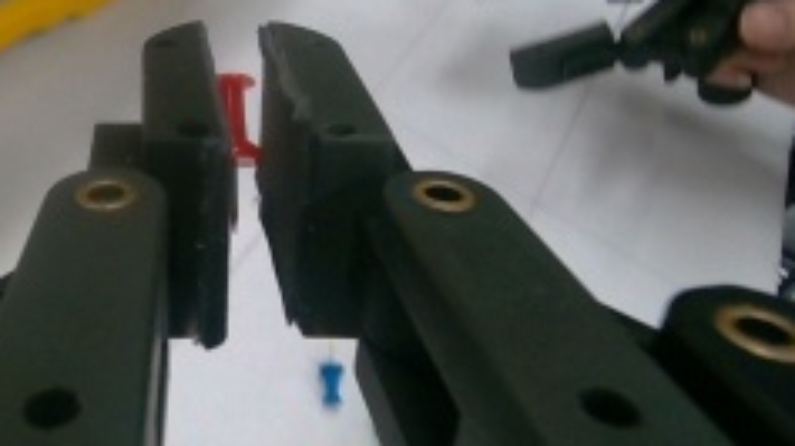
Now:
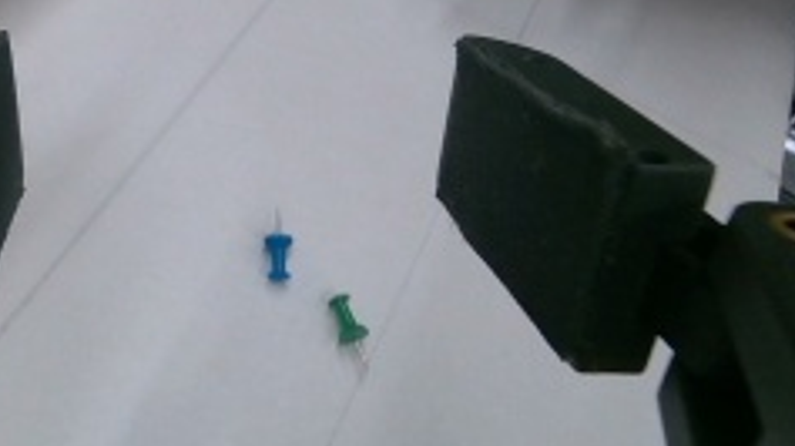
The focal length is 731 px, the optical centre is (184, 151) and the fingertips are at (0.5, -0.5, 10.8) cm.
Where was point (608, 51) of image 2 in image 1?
[617, 220]
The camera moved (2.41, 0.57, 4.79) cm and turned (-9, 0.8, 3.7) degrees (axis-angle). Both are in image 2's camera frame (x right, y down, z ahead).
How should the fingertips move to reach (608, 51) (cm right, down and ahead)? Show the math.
Match in image 1: (617, 220)
Lens distortion: small
Corrected for the turn = (617, 220) rotated by (9, -0.8, -3.7) degrees = (603, 77)
Shift in y = 77 - 51 = 26 px
Pixels from centre = 77 - 151 = -74 px
Depth = (focal length · move down - pixels from centre · move ahead) / shift = (731 · 0.57 - (-74) · 4.79) / 26 = (416.67 - (-354.46)) / 26 = 771.13 / 26 = 29.7 cm
Right of the camera ≈ 17.4 cm
Down from the camera ≈ -4.1 cm
Offset = (right, down, depth) - fingertips = (17.4, -4.1, 29.7) - (0.5, -0.5, 10.8) = (16.9, -3.6, 18.9) cm
Is that point where the fingertips would close? no
